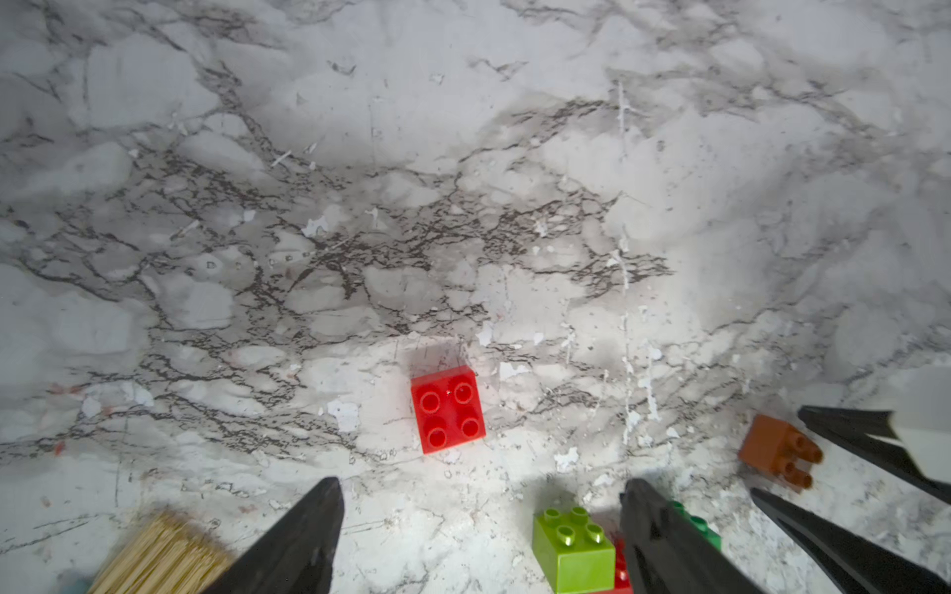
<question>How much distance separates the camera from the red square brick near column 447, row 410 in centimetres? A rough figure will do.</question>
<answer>About 16cm from the camera.</answer>
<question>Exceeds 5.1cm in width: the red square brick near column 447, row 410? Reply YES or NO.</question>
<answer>NO.</answer>
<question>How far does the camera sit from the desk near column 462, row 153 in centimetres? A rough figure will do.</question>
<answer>It's about 18cm away.</answer>
